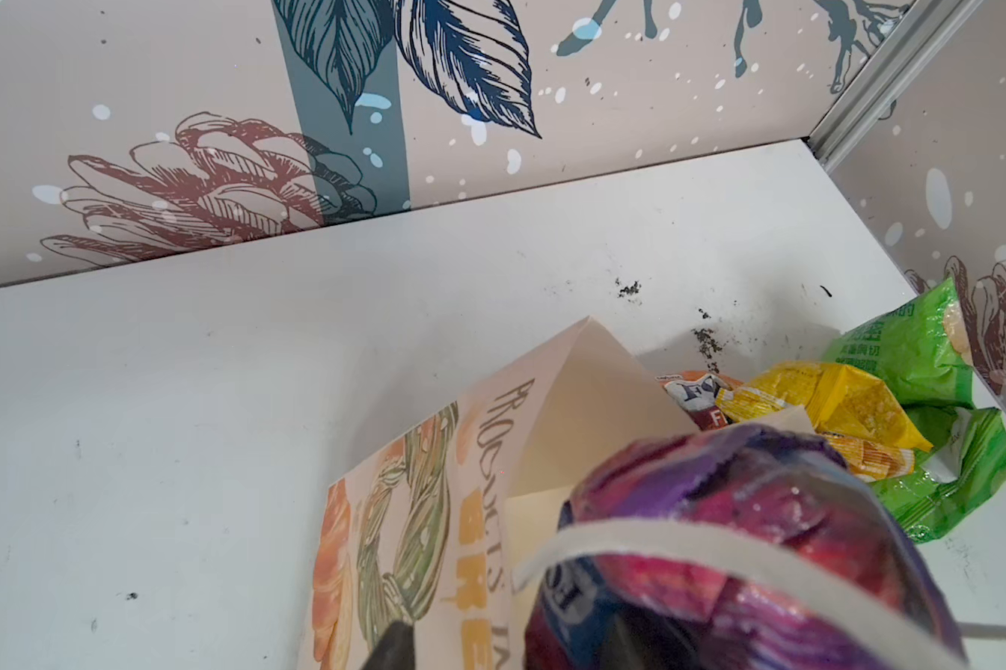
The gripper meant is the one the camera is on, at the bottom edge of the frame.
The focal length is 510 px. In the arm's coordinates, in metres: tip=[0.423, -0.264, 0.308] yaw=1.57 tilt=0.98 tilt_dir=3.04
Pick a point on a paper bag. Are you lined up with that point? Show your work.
Paper bag: at (447, 505)
Going straight down, the gripper lands at: (438, 652)
Offset right in the picture ≈ -0.009 m
Offset up in the picture ≈ 0.039 m
Picture right, in the arm's axes = (cos(yaw), sin(yaw)) = (cos(1.57), sin(1.57)) = (0.001, 1.000)
Picture up, in the arm's axes = (-sin(yaw), cos(yaw)) = (-1.000, 0.001)
Move = offset right · picture right + offset up · picture up = -0.009 · (0.001, 1.000) + 0.039 · (-1.000, 0.001) = (-0.039, -0.009) m
New position = tip + move = (0.423, -0.264) + (-0.039, -0.009) = (0.384, -0.273) m
Length of the move = √((-0.039)² + (-0.009)²) = 0.040 m
Lined up (within 0.02 m)? 0.040 ≥ 0.02, so no
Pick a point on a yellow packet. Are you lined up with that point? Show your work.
Yellow packet: at (847, 399)
Going straight down, the gripper lands at: (438, 652)
Offset right in the picture ≈ 0.295 m
Offset up in the picture ≈ 0.155 m
Picture right, in the arm's axes = (cos(yaw), sin(yaw)) = (cos(1.57), sin(1.57)) = (0.001, 1.000)
Picture up, in the arm's axes = (-sin(yaw), cos(yaw)) = (-1.000, 0.001)
Move = offset right · picture right + offset up · picture up = 0.295 · (0.001, 1.000) + 0.155 · (-1.000, 0.001) = (-0.155, 0.295) m
New position = tip + move = (0.423, -0.264) + (-0.155, 0.295) = (0.268, 0.031) m
Length of the move = √((-0.155)² + 0.295²) = 0.333 m
Lined up (within 0.02 m)? 0.333 ≥ 0.02, so no
